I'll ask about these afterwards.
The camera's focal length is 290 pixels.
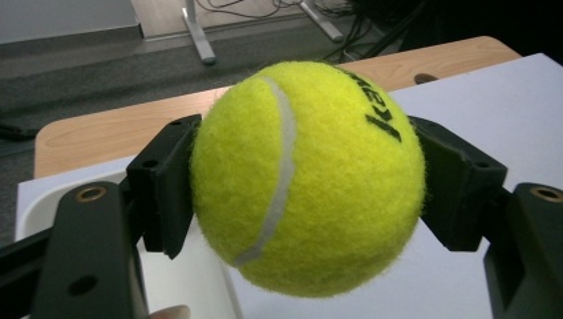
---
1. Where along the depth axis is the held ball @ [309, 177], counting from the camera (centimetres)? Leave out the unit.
7
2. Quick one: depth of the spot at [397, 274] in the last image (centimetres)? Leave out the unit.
26
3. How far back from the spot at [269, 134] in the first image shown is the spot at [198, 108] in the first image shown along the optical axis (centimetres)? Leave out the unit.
32
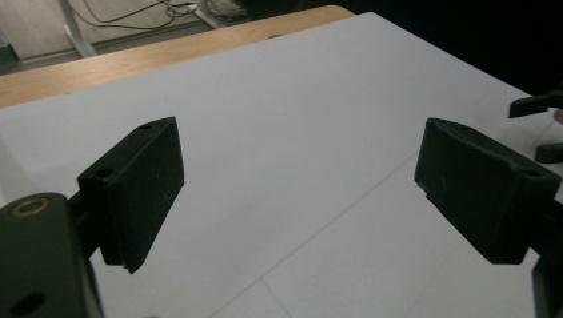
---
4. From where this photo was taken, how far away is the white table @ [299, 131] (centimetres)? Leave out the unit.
34
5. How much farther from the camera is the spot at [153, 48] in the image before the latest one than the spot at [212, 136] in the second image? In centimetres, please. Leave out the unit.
125
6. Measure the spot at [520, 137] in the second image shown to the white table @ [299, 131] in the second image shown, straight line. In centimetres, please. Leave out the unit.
33
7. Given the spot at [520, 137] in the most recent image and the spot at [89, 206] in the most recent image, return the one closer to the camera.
spot at [89, 206] in the most recent image
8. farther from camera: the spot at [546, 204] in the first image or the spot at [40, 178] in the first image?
spot at [40, 178] in the first image
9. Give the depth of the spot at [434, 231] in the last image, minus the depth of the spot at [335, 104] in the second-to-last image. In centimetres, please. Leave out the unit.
21
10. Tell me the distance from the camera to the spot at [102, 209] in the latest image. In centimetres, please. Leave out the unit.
7
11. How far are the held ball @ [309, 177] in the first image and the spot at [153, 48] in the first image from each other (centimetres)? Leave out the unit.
177
